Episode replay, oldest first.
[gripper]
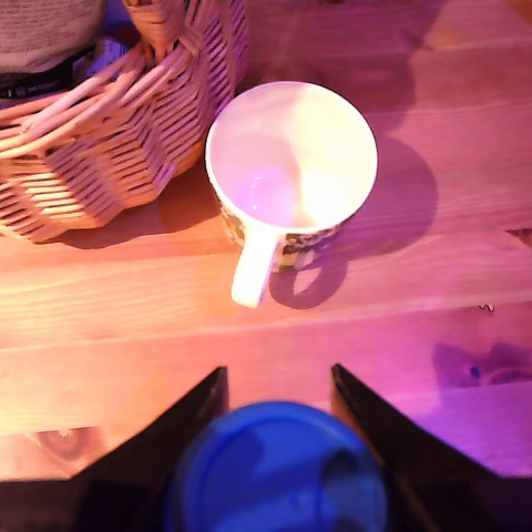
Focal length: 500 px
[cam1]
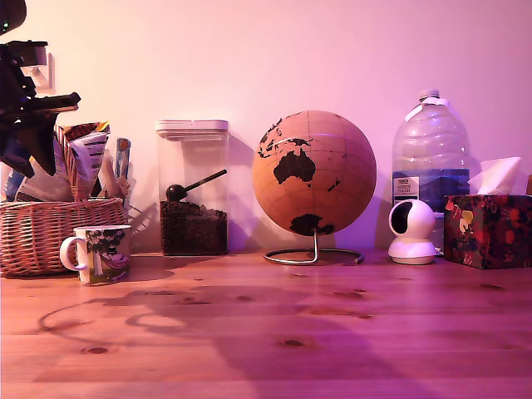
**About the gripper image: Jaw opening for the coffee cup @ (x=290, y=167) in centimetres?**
7.5 cm

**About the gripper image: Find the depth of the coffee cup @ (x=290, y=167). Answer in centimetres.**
31.2 cm

